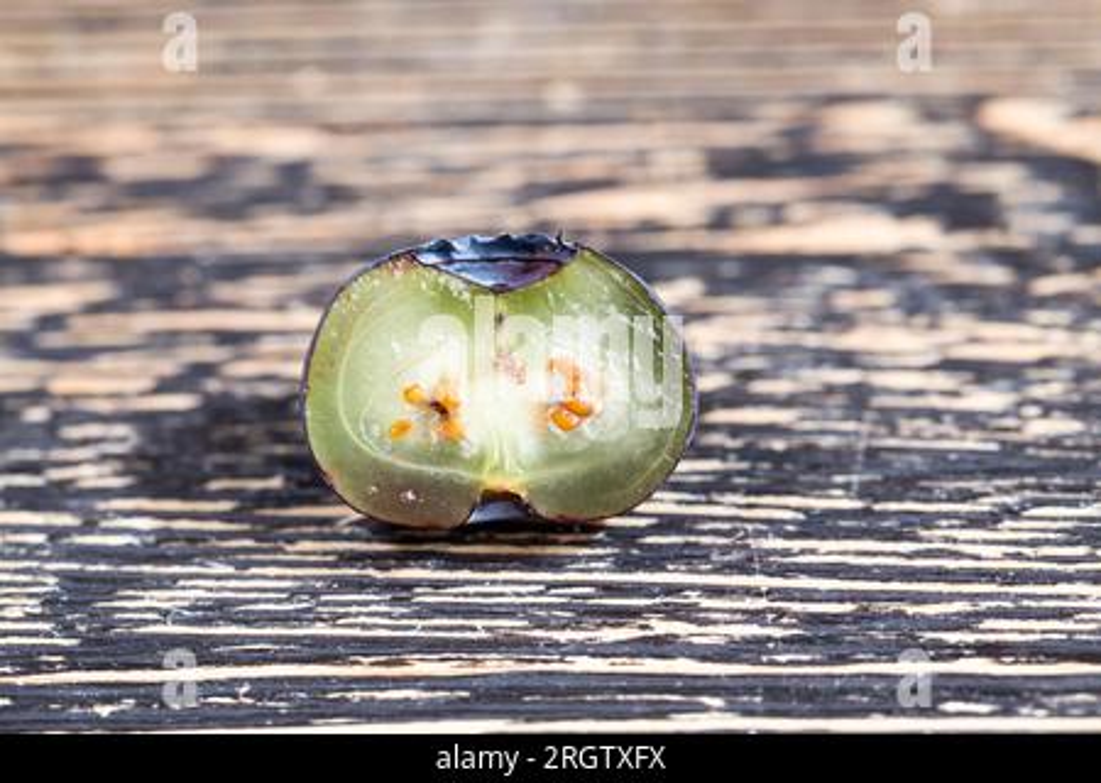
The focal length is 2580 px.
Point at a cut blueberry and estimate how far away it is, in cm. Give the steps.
Position in the image: (495, 382)
Endpoints: (304, 387), (691, 382)
Apparent span = sqrt((691 - 304)^2 + (387 - 382)^2) = 387 px
True span ≈ 1.5 cm
Depth = focal length * true span / apparent span = 2580 * 1.5 / 387 = 10.0 cm
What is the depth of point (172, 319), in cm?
11.6
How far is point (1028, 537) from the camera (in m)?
0.100
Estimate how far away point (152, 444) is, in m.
0.108
